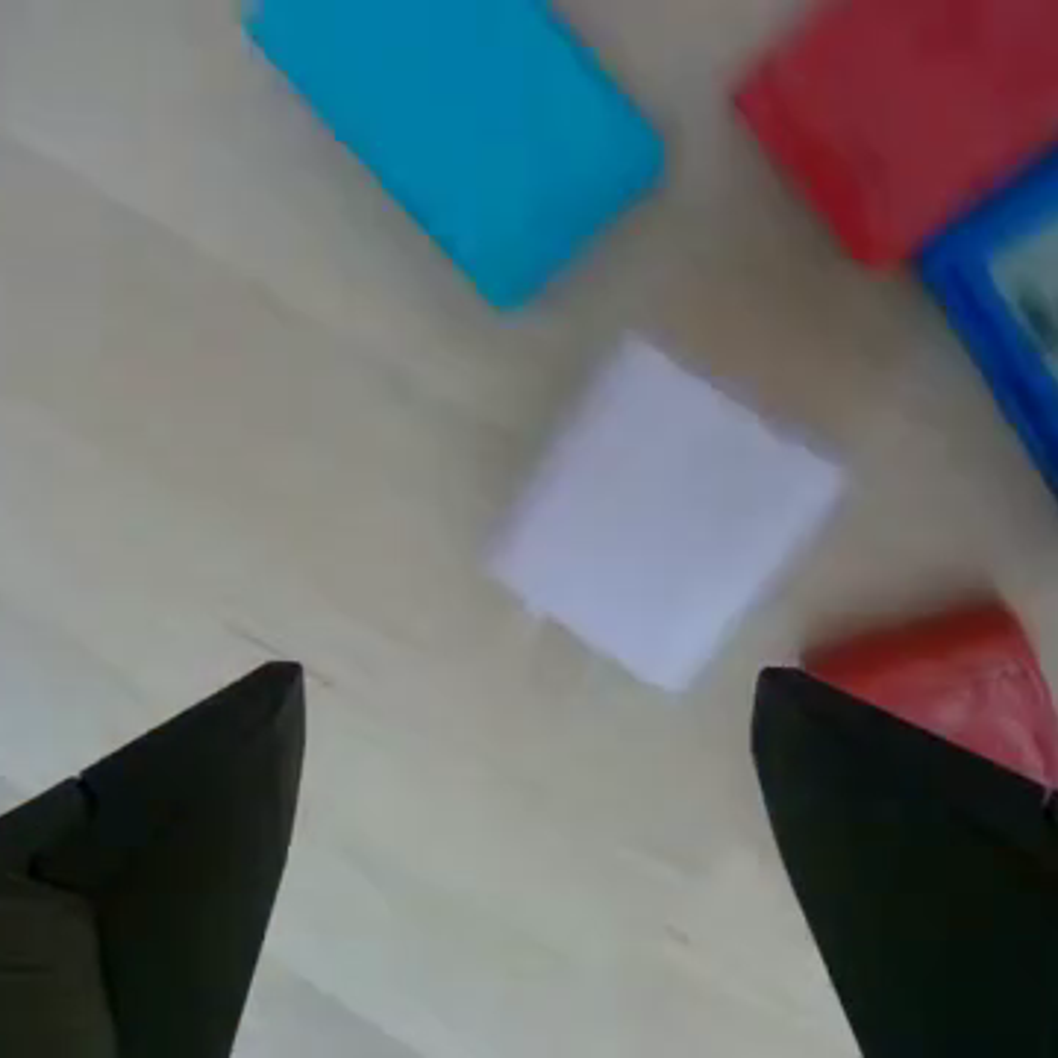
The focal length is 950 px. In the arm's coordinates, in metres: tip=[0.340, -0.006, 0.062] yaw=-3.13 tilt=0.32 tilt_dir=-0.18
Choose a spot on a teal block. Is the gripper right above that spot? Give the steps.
Teal block: pixel (465, 119)
Spot straight below the gripper: (593, 576)
Gap right in the picture ≈ -0.023 m
Gap up in the picture ≈ 0.070 m
Picture right, in the arm's axes = (cos(yaw), sin(yaw)) = (cos(-3.13), sin(-3.13)) = (-1.000, -0.012)
Picture up, in the arm's axes = (-sin(yaw), cos(yaw)) = (0.012, -1.000)
Move = gap right * picture right + gap up * picture up = -0.023 * (-1.000, -0.012) + 0.070 * (0.012, -1.000) = (0.024, -0.070) m
Goal = tip + move = (0.340, -0.006) + (0.024, -0.070) = (0.364, -0.076) m
Distance to move = sqrt(0.024^2 + (-0.070)^2) = 0.074 m
Lined up (within 0.02 m)? 0.074 >= 0.02, so no
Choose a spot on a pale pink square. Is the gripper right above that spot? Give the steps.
Pale pink square: pixel (668, 551)
Spot straight below the gripper: (593, 576)
Gap right in the picture ≈ 0.012 m
Gap up in the picture ≈ 0.006 m
Picture right, in the arm's axes = (cos(yaw), sin(yaw)) = (cos(-3.13), sin(-3.13)) = (-1.000, -0.012)
Picture up, in the arm's axes = (-sin(yaw), cos(yaw)) = (0.012, -1.000)
Move = gap right * picture right + gap up * picture up = 0.012 * (-1.000, -0.012) + 0.006 * (0.012, -1.000) = (-0.012, -0.006) m
Goal = tip + move = (0.340, -0.006) + (-0.012, -0.006) = (0.328, -0.012) m
Distance to move = sqrt((-0.012)^2 + (-0.006)^2) = 0.013 m
Lined up (within 0.02 m)? 0.013 < 0.02, so yes
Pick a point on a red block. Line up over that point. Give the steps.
Red block: pixel (956, 686)
Spot straight below the gripper: (593, 576)
Gap right in the picture ≈ 0.058 m
Gap up in the picture ≈ -0.017 m
Picture right, in the arm's axes = (cos(yaw), sin(yaw)) = (cos(-3.13), sin(-3.13)) = (-1.000, -0.012)
Picture up, in the arm's axes = (-sin(yaw), cos(yaw)) = (0.012, -1.000)
Move = gap right * picture right + gap up * picture up = 0.058 * (-1.000, -0.012) + (-0.017) * (0.012, -1.000) = (-0.058, 0.016) m
Goal = tip + move = (0.340, -0.006) + (-0.058, 0.016) = (0.282, 0.010) m
Distance to move = sqrt((-0.058)^2 + 0.016^2) = 0.060 m
Lined up before moving (within 0.02 m)? 0.060 >= 0.02, so no
